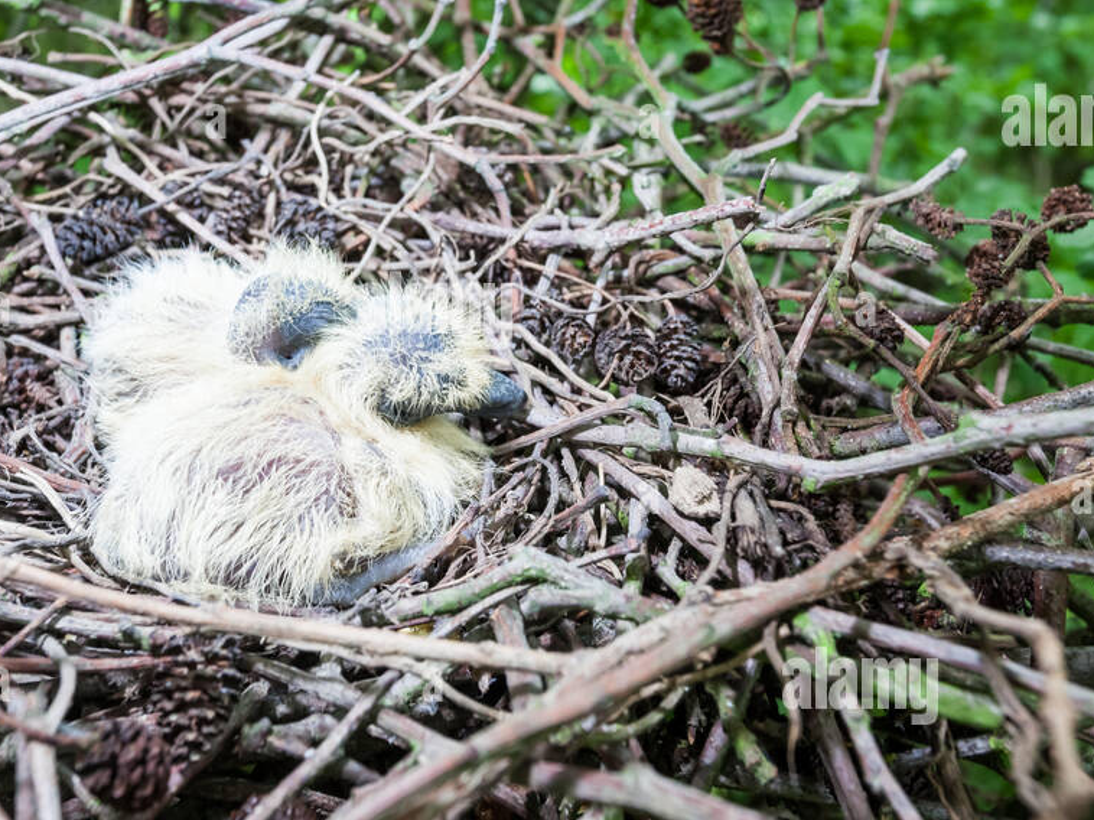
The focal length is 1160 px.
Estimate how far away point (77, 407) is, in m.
0.242
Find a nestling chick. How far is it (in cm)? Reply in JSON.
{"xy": [282, 425], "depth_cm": 23.3}
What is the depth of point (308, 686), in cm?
16.8
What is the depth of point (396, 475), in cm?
22.8
